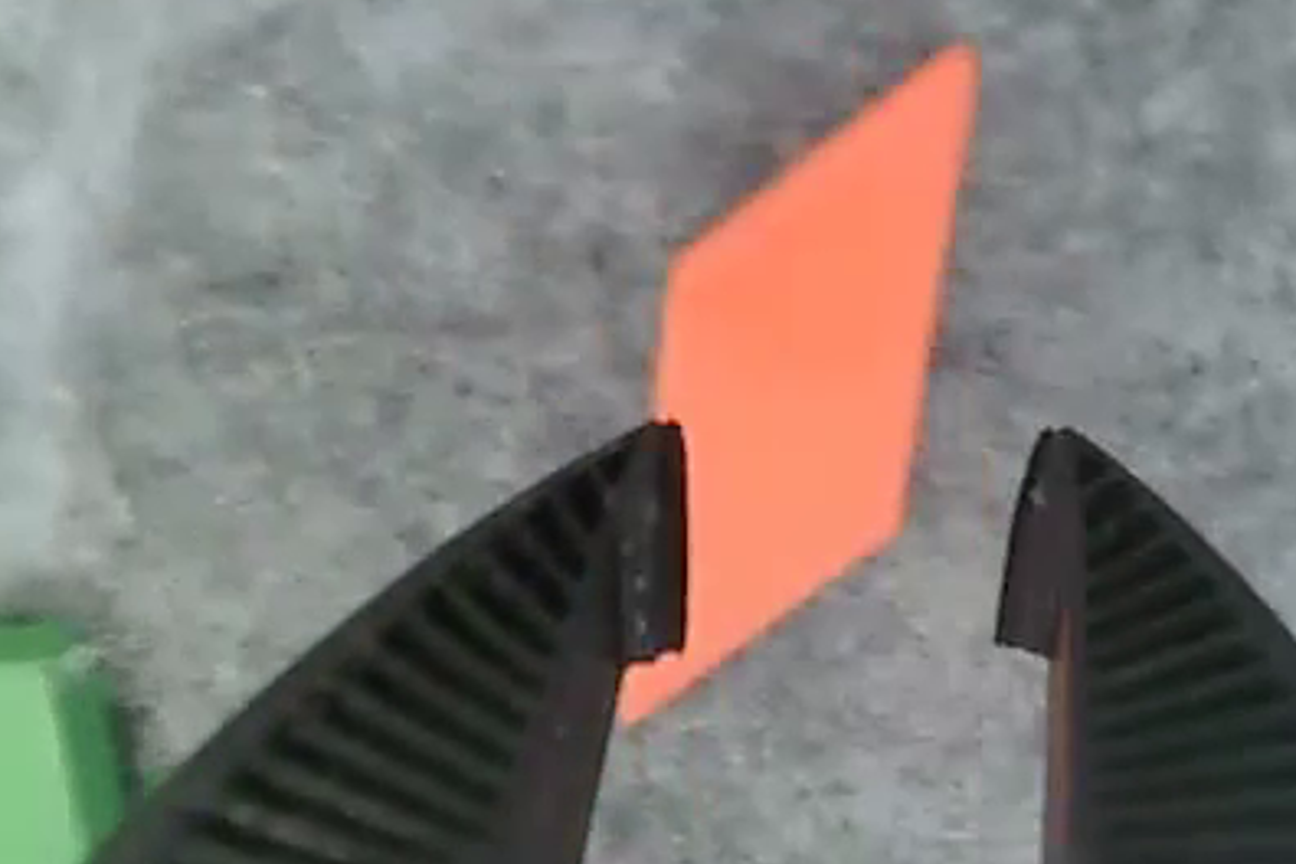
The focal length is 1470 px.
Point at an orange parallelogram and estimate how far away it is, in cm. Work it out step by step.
Position in the image: (796, 306)
Endpoints: (657, 359), (922, 404)
Size in pixels = sqrt((922 - 657)^2 + (404 - 359)^2) = 269 px
Real size: about 2.8 cm
Distance from the camera = focal length * real size / size in pixels = 1470 * 2.8 / 269 = 15.3 cm
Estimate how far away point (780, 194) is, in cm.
15.0
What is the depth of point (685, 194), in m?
0.149
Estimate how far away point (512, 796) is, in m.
0.088
